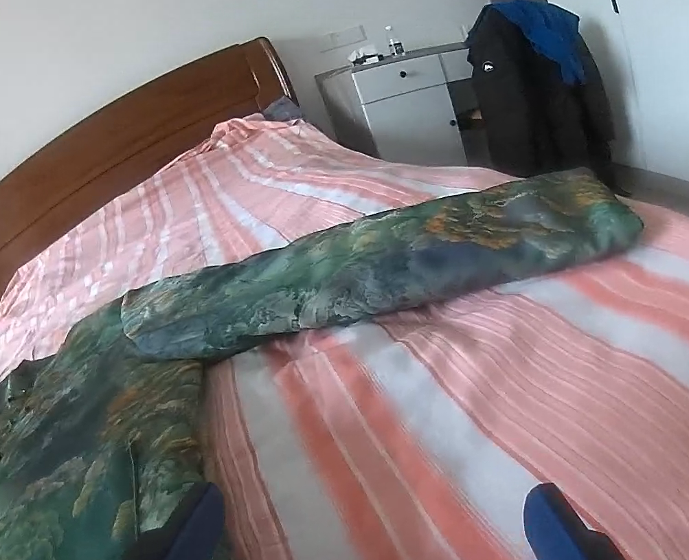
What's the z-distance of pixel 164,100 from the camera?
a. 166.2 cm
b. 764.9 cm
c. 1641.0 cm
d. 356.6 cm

a.

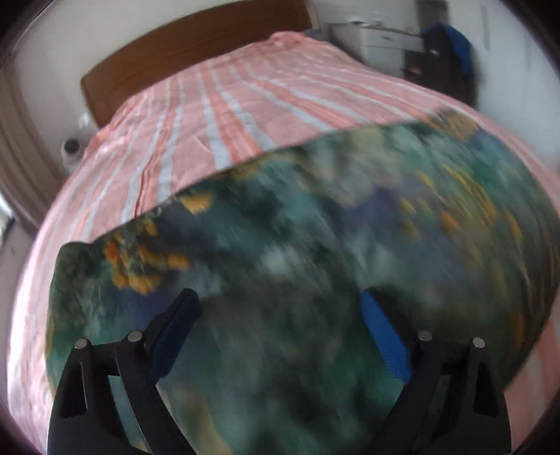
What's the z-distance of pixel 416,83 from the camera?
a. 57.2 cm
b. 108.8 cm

b.

